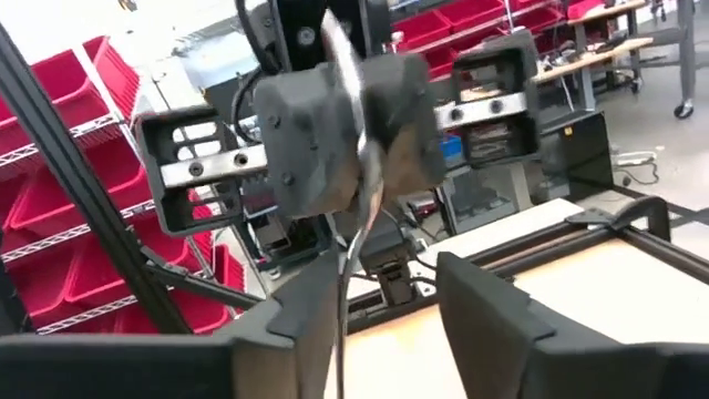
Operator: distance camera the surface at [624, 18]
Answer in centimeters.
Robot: About 319.4 cm.
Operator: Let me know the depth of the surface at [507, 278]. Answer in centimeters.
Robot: Looks like 57.0 cm.
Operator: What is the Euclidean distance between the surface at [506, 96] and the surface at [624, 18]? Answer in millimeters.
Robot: Looks like 4153 mm.
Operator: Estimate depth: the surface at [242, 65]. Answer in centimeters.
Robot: Somewhere near 438.8 cm.
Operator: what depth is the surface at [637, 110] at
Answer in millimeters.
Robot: It's about 3308 mm away.
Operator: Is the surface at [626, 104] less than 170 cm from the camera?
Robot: No.
